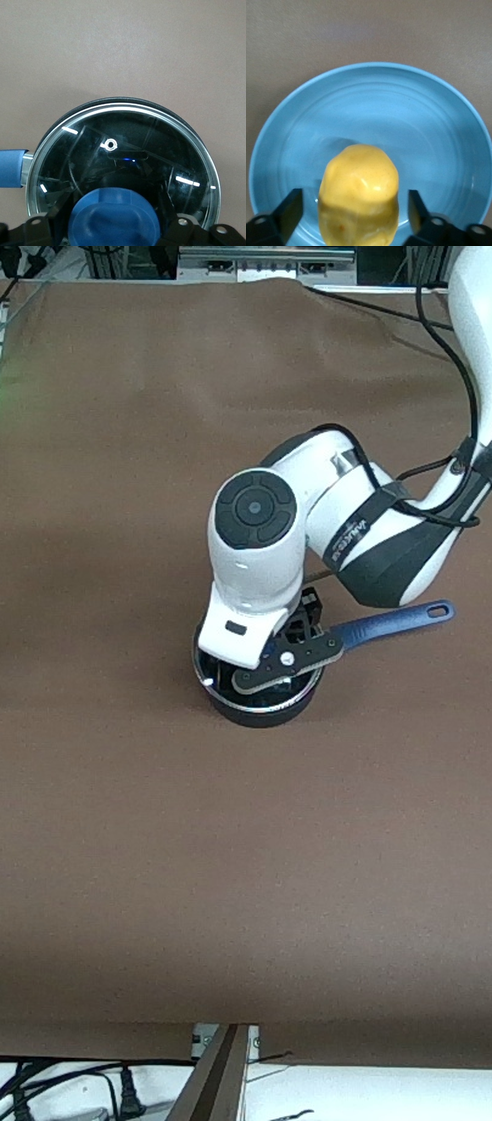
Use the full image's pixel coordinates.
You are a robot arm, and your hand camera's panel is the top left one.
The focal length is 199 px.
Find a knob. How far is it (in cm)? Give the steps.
Pixel: (114, 218)
Endpoints: (70, 216), (157, 216)
Size in the image = 157 - 70 = 87 px
Physical size: about 5.4 cm
Distance = focal length * physical size / size in the image = 199 * 5.4 / 87 = 12.4 cm
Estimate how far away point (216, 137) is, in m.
0.249
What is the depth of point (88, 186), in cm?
15.1
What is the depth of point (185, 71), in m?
0.238
